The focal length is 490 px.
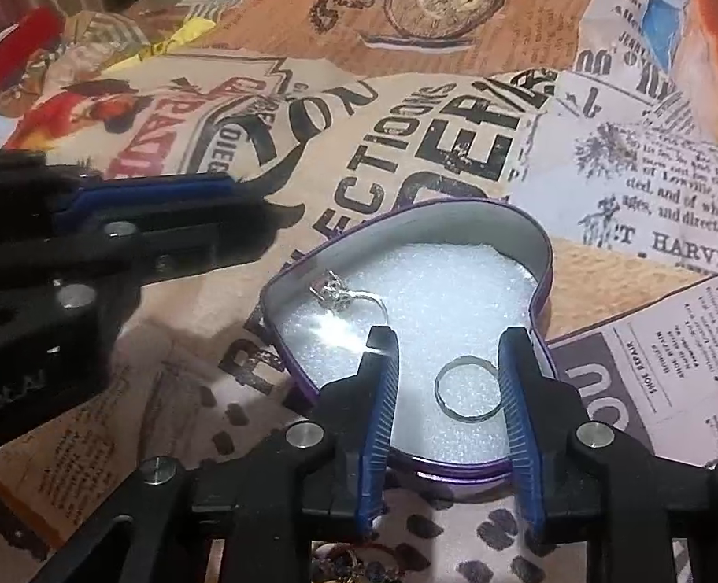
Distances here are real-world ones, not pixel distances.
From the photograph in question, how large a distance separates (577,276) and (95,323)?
0.171m

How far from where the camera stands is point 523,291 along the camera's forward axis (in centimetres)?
16.2

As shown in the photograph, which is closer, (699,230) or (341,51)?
(699,230)

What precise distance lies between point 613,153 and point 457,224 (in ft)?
0.324

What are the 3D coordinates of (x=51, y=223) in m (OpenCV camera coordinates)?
(-0.079, -0.014, 0.104)

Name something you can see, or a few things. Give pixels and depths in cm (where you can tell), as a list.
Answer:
- plain silver band [467,391]
- stone-set ring [343,297]
- heart-shaped purple tin [540,256]: 15.8 cm

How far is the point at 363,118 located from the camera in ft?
0.810

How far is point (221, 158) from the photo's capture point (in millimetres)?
276

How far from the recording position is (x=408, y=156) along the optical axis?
8.78 inches

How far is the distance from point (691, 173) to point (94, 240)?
0.248 m

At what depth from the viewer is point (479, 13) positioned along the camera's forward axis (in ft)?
1.366

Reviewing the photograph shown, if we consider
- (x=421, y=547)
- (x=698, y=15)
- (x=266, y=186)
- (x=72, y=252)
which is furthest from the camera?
(x=698, y=15)

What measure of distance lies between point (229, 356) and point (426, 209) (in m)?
0.093

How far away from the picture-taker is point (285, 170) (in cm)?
23.2

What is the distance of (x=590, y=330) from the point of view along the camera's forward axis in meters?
0.169

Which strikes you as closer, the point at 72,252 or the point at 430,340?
the point at 72,252

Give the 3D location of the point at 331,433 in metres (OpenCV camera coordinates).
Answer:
(-0.005, 0.025, 0.082)

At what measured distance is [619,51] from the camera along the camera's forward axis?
0.338 meters
